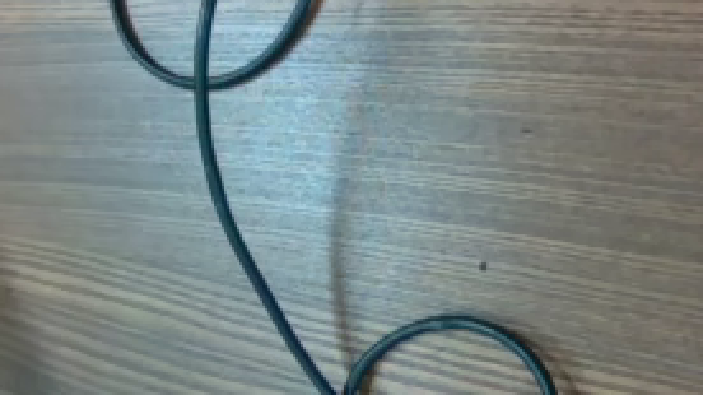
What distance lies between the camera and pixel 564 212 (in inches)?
12.97

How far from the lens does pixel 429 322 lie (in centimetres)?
34.6

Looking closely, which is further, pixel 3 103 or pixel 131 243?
pixel 3 103

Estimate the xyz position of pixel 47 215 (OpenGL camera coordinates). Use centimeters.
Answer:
(-16.9, -1.0, -45.0)

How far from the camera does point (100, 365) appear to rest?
1.391 ft

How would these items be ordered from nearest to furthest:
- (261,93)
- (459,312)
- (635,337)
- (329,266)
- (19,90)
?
1. (635,337)
2. (459,312)
3. (329,266)
4. (261,93)
5. (19,90)

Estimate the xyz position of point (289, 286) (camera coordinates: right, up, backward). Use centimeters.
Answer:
(-2.9, -4.1, -37.9)

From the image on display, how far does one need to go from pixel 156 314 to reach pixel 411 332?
139 mm

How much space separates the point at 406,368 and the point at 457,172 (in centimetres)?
8.5

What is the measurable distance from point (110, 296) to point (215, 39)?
142 mm

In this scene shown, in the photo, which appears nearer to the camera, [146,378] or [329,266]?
[329,266]

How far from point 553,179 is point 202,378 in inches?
7.46

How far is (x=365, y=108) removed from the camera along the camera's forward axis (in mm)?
371

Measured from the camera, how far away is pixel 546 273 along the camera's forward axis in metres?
0.33

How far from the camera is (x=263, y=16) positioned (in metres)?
0.40

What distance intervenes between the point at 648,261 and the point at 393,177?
109mm

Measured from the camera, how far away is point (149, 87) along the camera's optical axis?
0.43m

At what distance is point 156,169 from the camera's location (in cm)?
41.9

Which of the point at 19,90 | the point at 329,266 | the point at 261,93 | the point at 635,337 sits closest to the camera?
the point at 635,337

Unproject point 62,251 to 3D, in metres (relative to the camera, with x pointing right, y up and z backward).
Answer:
(-0.158, -0.029, -0.443)

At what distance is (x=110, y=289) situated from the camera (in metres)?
0.42

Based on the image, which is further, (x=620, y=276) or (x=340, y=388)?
(x=340, y=388)

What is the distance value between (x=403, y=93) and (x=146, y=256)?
0.511 ft
